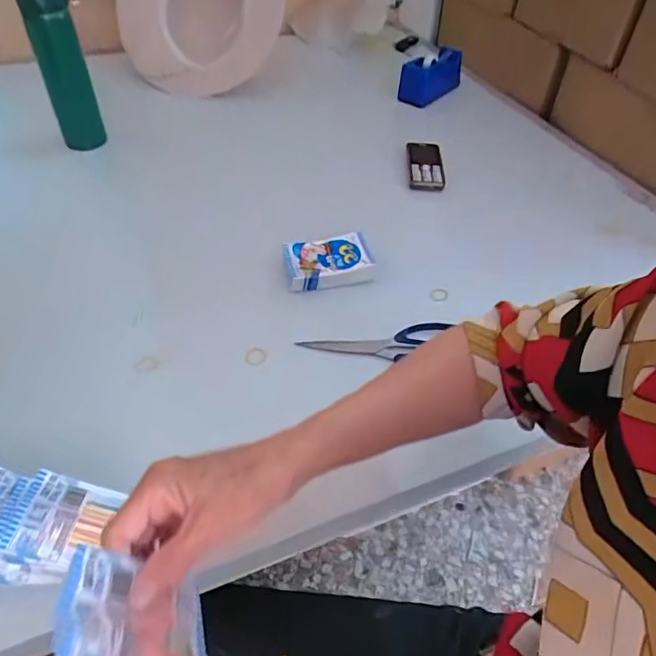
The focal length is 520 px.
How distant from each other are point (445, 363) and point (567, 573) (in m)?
0.16

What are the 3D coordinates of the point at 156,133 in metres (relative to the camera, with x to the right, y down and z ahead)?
(-0.422, -0.477, 1.266)

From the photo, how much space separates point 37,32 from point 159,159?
23.40 inches

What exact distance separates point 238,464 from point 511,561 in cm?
99.2

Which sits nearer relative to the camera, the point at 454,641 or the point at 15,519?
the point at 15,519

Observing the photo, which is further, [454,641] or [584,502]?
[454,641]

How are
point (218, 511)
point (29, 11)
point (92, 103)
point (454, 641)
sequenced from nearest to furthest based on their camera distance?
point (218, 511)
point (454, 641)
point (29, 11)
point (92, 103)

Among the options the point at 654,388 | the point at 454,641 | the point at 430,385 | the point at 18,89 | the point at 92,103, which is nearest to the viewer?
the point at 654,388

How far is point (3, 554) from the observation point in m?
0.38

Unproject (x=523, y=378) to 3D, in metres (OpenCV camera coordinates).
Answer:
(0.139, 0.036, 0.368)

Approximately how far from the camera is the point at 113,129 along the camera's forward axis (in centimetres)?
122.8

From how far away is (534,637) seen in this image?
399mm

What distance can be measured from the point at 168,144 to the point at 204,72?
0.23 metres

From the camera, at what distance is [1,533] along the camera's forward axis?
15.26 inches

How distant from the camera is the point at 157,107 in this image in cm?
120.3

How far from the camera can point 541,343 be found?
1.160ft

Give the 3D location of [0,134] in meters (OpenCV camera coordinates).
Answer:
(-0.713, -0.420, 1.123)

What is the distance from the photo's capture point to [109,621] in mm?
269

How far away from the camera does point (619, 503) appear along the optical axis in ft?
0.79

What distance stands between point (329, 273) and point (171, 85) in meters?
0.77

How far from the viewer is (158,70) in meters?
1.10

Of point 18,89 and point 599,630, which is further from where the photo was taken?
point 18,89

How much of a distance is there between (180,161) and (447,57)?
70.8 cm
